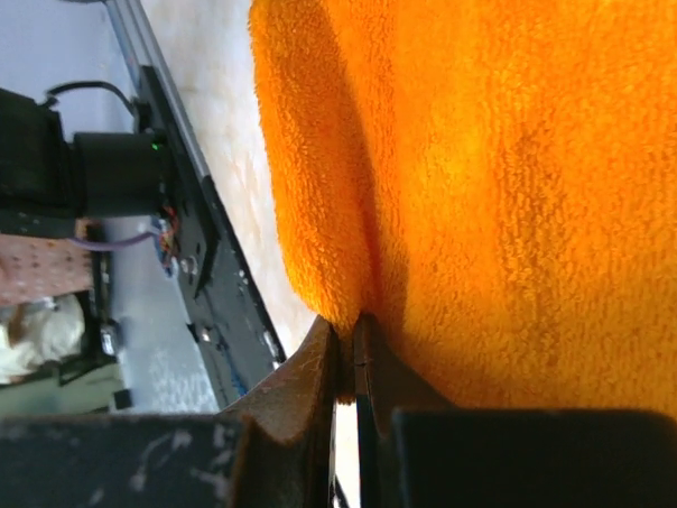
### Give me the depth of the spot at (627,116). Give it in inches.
About 3.3 inches

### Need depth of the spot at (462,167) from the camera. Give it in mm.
About 117 millimeters

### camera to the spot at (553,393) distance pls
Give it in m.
About 0.102 meters

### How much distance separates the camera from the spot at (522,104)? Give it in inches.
About 4.0 inches

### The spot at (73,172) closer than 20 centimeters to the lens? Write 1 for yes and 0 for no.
0

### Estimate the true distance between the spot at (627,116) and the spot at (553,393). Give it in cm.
About 5.8 centimeters

